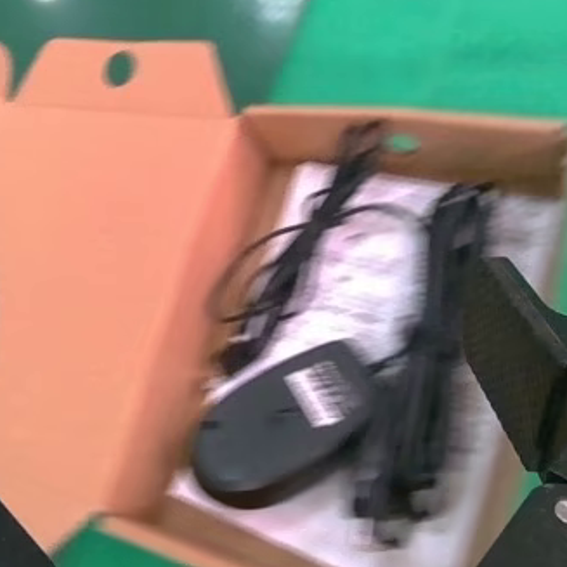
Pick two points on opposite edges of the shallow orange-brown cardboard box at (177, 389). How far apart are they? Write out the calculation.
True span: about 23.3 cm
Edges: (143, 544), (239, 114)
Span in pixels = sqrt((239 - 143)^2 + (544 - 114)^2) = 441 px
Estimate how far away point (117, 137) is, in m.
0.465
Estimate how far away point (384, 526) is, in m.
0.346
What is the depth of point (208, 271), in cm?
42.1
